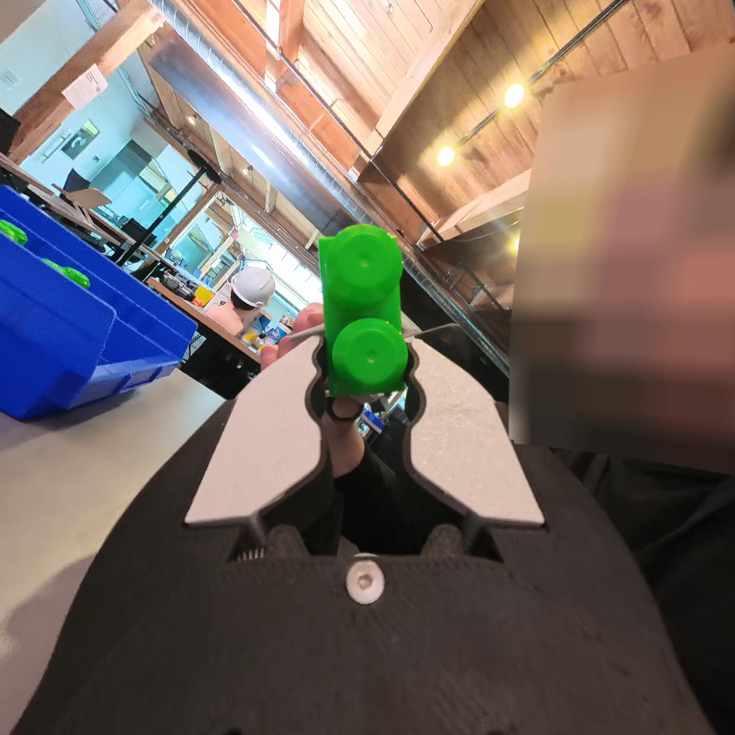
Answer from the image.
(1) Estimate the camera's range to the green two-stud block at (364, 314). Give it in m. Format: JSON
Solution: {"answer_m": 0.12}
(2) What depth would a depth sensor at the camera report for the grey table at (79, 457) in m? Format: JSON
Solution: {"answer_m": 0.22}
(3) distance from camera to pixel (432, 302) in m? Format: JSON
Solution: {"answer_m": 4.68}
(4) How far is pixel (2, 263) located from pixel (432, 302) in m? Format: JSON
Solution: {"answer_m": 4.74}
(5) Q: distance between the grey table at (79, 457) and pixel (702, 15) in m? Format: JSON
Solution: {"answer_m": 2.95}
